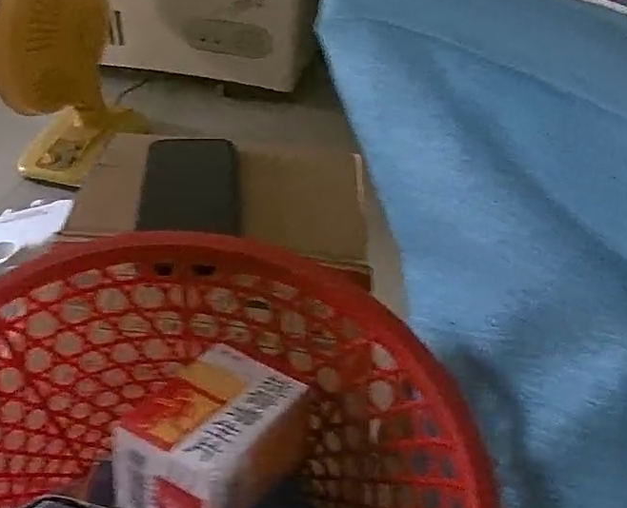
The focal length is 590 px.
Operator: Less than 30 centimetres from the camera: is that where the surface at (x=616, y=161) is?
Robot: yes
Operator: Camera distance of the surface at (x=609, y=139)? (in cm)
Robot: approximately 26.2 centimetres
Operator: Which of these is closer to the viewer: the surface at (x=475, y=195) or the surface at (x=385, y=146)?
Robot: the surface at (x=475, y=195)
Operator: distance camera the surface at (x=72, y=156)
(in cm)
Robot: approximately 108.0 centimetres
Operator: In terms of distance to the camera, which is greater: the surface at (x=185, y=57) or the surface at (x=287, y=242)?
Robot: the surface at (x=185, y=57)
